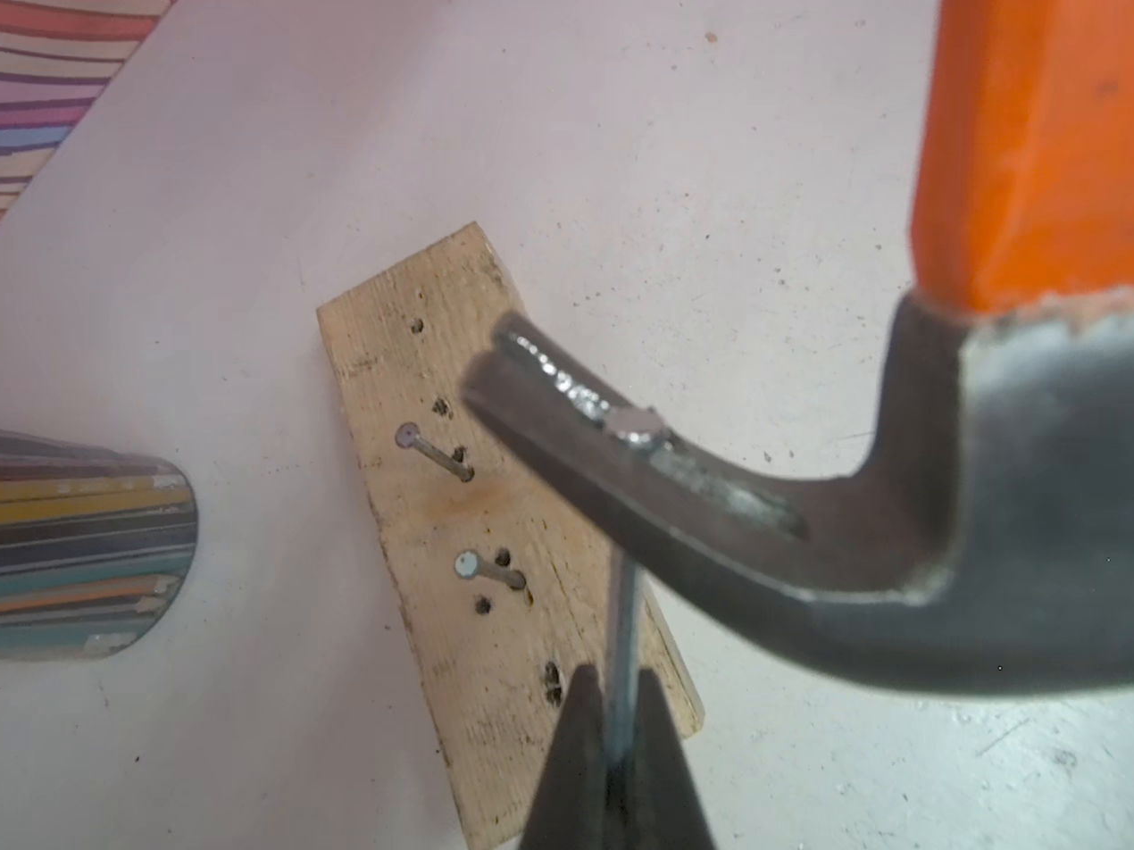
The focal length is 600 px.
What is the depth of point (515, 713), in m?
0.192
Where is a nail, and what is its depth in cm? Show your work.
Position in the image: (470, 566)
Edges: (455, 561), (525, 577)
Size in the image = √((525 - 455)² + (577 - 561)²) = 72 px
Real size ≈ 2.5 cm
Depth = focal length × real size / size in the image = 600 × 2.5 / 72 = 20.8 cm
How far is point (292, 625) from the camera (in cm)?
25.3
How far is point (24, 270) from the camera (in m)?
0.358
